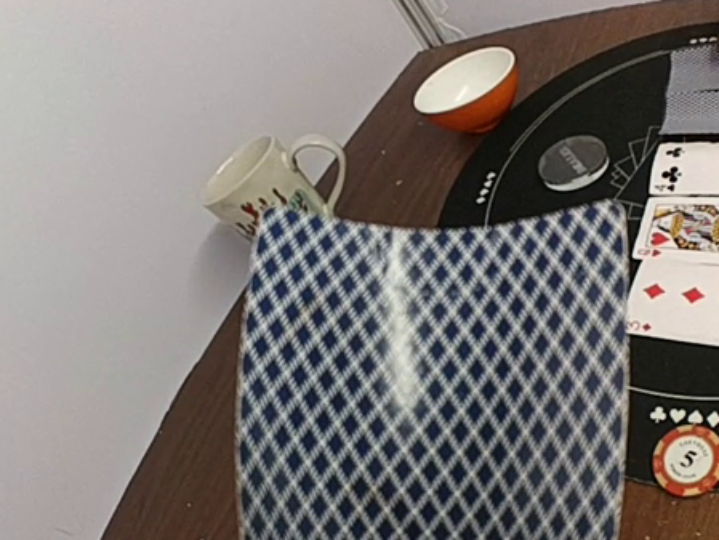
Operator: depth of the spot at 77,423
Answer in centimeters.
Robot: Maybe 51.2 cm.
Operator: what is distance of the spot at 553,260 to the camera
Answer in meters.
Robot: Looks like 0.074 m.
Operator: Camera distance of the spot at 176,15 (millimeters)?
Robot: I'd say 578 mm.
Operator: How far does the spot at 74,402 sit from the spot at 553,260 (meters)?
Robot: Around 0.568 m.
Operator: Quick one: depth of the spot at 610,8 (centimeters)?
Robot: Around 58.4 cm.
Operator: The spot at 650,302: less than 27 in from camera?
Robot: Yes
